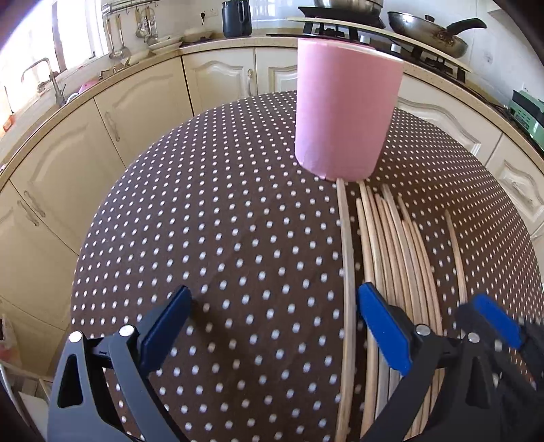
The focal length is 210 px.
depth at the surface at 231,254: 132 mm
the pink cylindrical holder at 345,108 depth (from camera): 118 mm
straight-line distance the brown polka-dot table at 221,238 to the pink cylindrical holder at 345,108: 122 mm
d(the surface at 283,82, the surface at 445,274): 698 mm
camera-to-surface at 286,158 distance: 187 mm
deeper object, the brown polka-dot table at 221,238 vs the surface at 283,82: The surface at 283,82
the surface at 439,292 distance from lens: 109 mm
